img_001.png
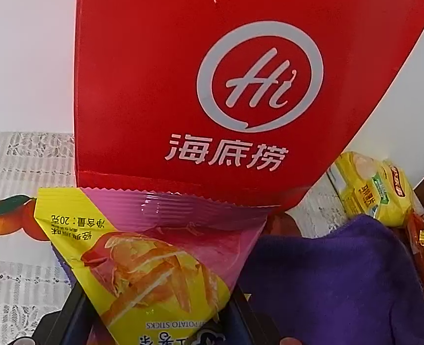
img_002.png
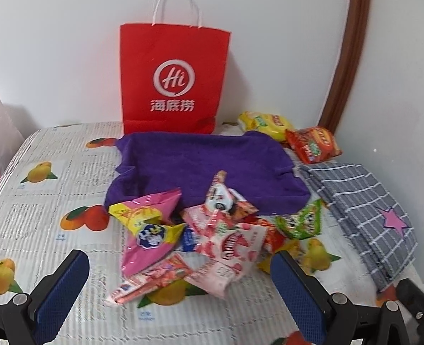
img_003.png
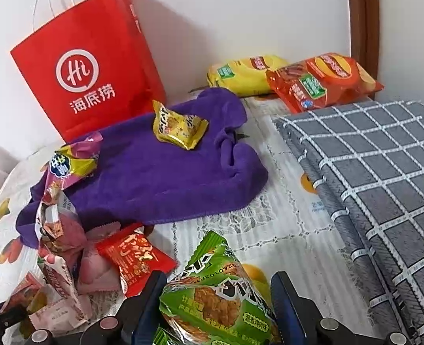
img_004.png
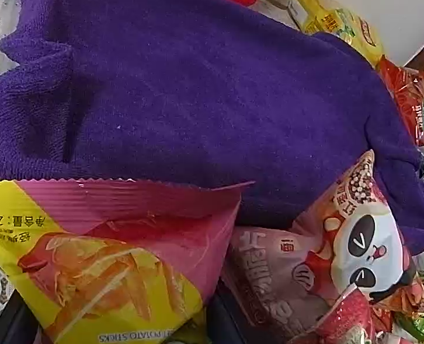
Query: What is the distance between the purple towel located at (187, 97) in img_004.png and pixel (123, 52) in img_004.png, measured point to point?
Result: 5.3 centimeters.
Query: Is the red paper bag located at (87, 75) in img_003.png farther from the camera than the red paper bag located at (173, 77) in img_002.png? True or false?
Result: False.
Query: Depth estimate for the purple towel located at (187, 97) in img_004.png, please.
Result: 23.3 centimeters.
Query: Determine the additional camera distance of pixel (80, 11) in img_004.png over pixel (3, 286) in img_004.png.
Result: 9.8 centimeters.
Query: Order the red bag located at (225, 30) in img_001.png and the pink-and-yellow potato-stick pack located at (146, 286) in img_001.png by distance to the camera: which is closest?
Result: The pink-and-yellow potato-stick pack.
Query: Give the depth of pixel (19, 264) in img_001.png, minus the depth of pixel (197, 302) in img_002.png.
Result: -3.3 centimeters.
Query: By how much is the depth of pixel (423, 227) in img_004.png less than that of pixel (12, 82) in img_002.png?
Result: 10.3 centimeters.
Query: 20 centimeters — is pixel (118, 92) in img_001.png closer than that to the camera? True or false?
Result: True.
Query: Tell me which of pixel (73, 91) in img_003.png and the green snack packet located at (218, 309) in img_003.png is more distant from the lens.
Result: Pixel (73, 91) in img_003.png.
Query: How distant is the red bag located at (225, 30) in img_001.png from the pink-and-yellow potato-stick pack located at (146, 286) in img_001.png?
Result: 13.2 centimeters.
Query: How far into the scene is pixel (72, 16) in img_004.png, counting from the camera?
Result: 20.9 centimeters.
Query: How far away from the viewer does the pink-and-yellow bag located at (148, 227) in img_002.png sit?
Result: 24.1 centimeters.
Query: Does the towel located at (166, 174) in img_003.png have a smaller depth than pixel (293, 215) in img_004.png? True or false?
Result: False.
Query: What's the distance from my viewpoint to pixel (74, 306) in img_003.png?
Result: 18.2 centimeters.
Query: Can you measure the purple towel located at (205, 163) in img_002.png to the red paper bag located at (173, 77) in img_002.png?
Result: 19.4 centimeters.
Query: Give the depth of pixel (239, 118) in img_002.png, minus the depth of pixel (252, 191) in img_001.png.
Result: 36.7 centimeters.
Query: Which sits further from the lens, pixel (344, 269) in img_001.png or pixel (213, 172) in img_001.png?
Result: Pixel (344, 269) in img_001.png.
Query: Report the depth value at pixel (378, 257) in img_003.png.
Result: 14.1 centimeters.
